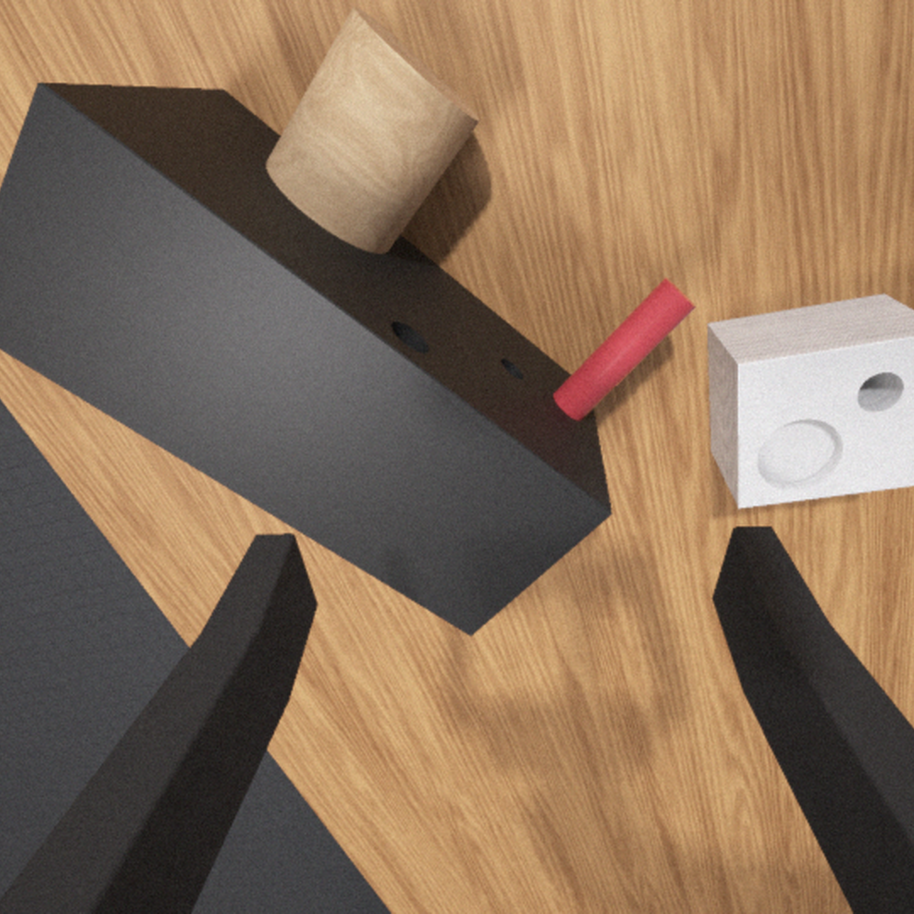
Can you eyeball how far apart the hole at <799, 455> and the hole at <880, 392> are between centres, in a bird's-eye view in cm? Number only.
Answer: 3.5
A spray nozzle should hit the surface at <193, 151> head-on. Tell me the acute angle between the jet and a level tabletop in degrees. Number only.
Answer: 0
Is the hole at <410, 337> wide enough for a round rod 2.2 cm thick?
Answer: No.
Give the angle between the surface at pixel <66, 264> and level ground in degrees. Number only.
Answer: 0
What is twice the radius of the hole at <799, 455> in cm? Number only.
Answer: 3.2
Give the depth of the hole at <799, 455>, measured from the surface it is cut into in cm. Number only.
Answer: 0.6
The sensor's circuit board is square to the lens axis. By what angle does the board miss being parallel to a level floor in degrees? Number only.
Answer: 31
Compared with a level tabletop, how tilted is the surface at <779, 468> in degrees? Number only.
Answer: 0
